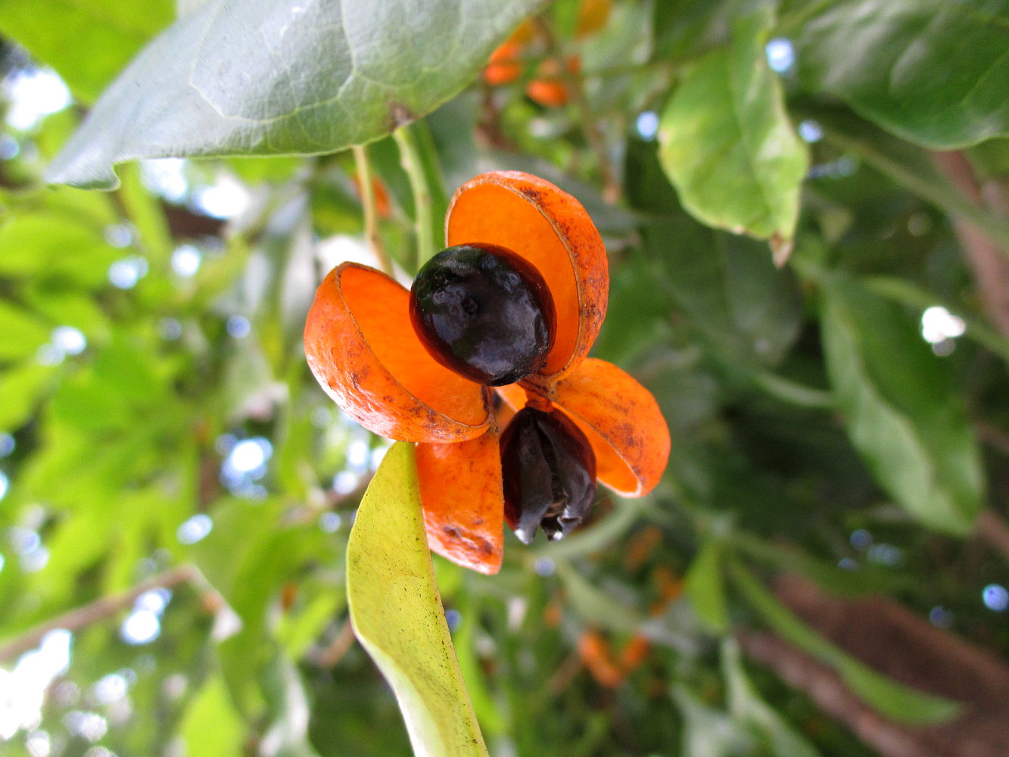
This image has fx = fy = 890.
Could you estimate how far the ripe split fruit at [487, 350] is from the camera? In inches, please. 2.8 inches
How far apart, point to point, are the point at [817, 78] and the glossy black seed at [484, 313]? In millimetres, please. 67 millimetres
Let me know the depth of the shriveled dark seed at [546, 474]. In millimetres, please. 75 millimetres
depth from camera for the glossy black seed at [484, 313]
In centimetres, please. 6.9 centimetres
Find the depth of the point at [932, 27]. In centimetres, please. 9.9 centimetres
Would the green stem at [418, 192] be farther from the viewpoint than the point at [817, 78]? no
